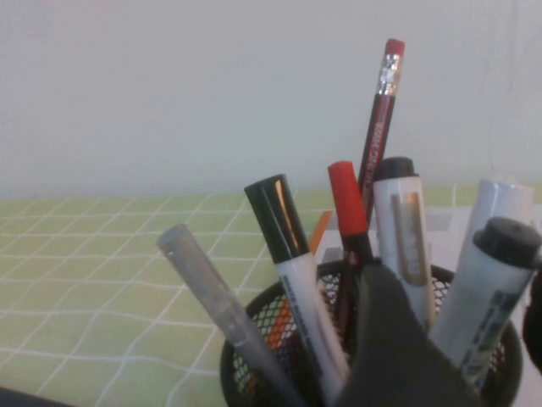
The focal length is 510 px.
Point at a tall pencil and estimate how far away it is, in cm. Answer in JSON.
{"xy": [378, 119], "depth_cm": 19.1}
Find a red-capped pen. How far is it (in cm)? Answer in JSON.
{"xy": [349, 204], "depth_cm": 18.5}
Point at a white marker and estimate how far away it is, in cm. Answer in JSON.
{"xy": [500, 275], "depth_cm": 12.3}
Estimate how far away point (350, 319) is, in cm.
19.2
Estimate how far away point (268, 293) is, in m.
0.20
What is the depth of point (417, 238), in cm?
17.8
